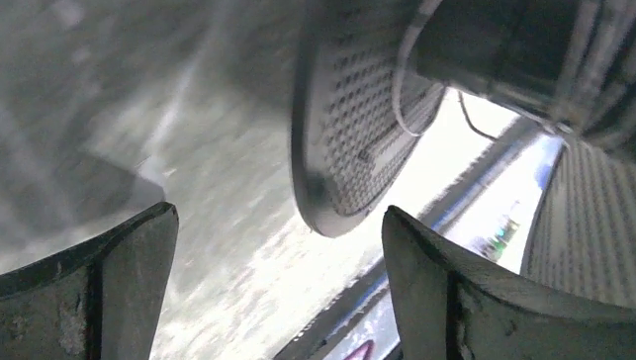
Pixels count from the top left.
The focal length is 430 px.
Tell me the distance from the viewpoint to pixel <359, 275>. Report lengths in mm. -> Approx. 388 millimetres
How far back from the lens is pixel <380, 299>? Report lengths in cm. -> Approx. 48 centimetres
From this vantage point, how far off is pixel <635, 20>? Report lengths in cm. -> Approx. 12 centimetres
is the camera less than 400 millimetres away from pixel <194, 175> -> Yes
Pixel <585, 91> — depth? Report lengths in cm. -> Approx. 14 centimetres
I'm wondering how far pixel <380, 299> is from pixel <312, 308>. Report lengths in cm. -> Approx. 15 centimetres
